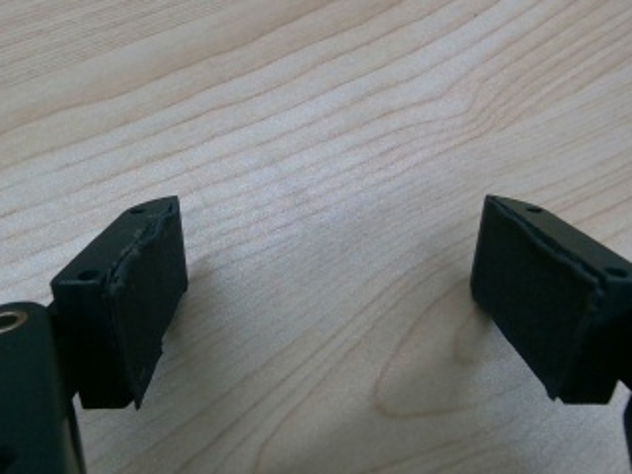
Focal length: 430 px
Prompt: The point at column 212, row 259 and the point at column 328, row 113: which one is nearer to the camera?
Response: the point at column 212, row 259

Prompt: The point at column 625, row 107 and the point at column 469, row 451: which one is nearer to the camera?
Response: the point at column 469, row 451

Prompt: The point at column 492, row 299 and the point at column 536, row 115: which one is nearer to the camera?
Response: the point at column 492, row 299

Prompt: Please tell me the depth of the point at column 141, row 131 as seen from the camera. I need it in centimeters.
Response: ~12.3 cm

